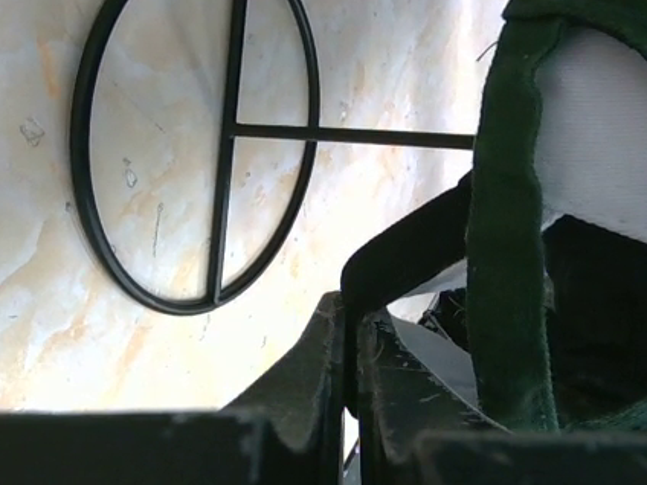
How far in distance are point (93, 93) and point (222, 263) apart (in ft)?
0.298

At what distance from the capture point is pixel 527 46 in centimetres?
11.2

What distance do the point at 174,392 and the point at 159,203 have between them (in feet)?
0.267

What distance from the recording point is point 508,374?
0.366 feet

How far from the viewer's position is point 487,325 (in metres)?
0.112

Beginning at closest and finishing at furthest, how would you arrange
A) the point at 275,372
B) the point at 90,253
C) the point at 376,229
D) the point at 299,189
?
the point at 275,372 → the point at 90,253 → the point at 299,189 → the point at 376,229

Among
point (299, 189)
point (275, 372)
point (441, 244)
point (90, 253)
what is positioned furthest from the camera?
point (299, 189)

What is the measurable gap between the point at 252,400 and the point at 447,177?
47.0cm

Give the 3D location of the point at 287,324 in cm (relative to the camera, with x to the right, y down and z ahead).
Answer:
(-1.9, 4.3, 31.9)

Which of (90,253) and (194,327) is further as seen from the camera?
(194,327)

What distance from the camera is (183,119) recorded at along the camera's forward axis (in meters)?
0.213

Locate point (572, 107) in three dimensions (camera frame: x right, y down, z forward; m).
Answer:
(0.048, -0.026, 0.113)

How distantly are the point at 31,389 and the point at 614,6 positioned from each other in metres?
0.181

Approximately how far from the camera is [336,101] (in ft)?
1.024

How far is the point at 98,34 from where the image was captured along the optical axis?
17.1 centimetres

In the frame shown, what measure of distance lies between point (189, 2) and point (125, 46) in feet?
0.108

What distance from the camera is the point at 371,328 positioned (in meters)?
0.119

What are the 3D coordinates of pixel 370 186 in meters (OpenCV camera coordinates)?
(0.030, -0.035, 0.379)

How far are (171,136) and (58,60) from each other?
51 millimetres

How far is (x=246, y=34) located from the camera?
0.233m

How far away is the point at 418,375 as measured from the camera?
9.4 centimetres

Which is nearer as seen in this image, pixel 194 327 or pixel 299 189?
pixel 194 327

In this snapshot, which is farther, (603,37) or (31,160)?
(31,160)
